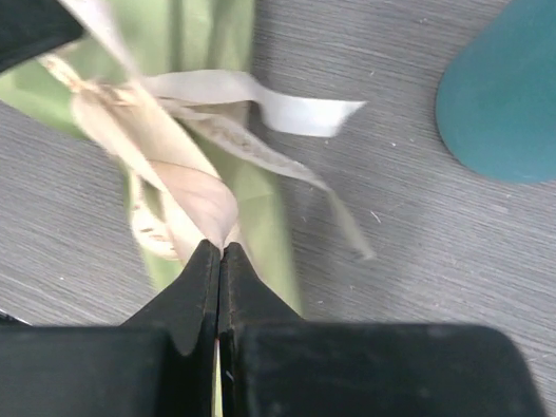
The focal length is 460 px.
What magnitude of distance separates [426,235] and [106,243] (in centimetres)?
23.4

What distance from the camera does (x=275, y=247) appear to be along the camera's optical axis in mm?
309

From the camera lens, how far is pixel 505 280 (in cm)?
31.3

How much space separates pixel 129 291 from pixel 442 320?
0.226m

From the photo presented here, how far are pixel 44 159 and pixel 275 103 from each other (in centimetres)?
19.1

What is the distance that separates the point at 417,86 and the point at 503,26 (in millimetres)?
104

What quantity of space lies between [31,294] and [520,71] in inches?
14.19

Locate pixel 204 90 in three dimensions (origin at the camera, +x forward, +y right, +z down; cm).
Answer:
(29.3, -4.9, -7.7)

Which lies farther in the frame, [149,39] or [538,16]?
[149,39]

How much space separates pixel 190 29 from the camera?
0.300 meters

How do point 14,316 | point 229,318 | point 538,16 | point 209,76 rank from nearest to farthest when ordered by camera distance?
point 229,318 → point 538,16 → point 209,76 → point 14,316

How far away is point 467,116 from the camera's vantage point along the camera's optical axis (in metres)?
0.253

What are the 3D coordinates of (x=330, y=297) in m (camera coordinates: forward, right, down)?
(0.325, 0.036, 0.062)

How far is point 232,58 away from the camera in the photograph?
31.0 centimetres

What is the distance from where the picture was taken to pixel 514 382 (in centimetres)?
3.4

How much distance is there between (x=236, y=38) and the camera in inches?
12.23

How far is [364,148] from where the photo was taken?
32.1 centimetres

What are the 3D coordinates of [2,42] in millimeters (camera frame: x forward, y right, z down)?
(150, -98, -59)

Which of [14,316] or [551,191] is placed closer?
[551,191]

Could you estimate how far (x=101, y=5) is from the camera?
170mm

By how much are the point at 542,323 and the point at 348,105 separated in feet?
0.616

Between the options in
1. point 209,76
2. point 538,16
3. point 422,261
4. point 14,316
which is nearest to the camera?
point 538,16
